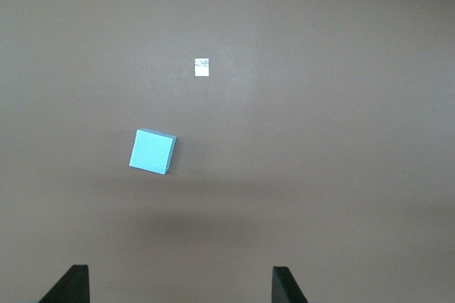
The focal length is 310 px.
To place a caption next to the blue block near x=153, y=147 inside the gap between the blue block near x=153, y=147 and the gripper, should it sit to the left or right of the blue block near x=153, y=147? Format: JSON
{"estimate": "right"}
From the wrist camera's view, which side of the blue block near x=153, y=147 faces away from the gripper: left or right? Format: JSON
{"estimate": "left"}
